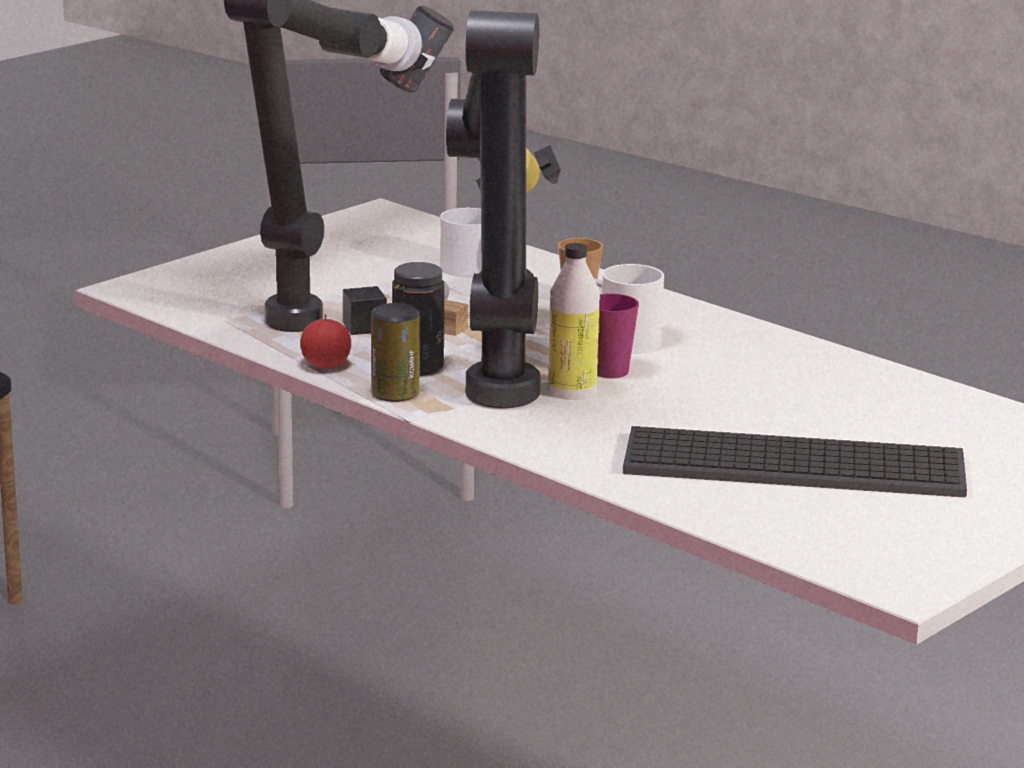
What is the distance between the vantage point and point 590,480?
10.372ft

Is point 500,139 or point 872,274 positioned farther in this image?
point 872,274

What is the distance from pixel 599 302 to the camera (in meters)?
3.492

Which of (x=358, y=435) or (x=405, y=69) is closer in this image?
(x=405, y=69)

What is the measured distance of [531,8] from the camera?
764.0 centimetres

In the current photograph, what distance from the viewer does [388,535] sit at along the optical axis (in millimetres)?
5082

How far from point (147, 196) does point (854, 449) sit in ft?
13.764

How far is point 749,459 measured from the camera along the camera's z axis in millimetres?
3196

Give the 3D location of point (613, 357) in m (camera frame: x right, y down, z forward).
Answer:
(0.141, -0.037, 3.462)

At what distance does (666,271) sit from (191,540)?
6.474ft

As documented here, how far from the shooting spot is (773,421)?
3.349m

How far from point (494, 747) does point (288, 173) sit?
1.247 metres

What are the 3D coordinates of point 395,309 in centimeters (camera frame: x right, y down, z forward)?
(-15.8, -10.1, 337.0)

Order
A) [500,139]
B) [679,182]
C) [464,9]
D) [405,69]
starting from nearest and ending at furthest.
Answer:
1. [500,139]
2. [405,69]
3. [679,182]
4. [464,9]

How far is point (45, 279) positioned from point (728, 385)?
3.360 m

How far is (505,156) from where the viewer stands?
3214 millimetres

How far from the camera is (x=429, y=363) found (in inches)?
136.42
